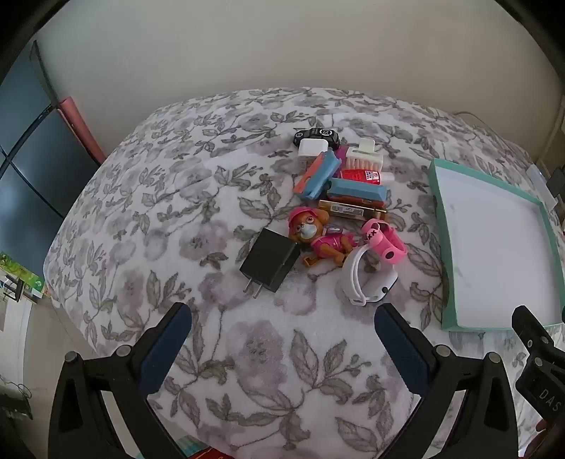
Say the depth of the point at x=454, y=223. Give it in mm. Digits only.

218

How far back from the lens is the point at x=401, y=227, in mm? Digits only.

232

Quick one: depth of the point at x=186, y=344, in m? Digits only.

0.202

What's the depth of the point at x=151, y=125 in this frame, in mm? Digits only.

529

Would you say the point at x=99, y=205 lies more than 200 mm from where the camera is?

yes

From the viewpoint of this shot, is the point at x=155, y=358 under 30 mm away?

no

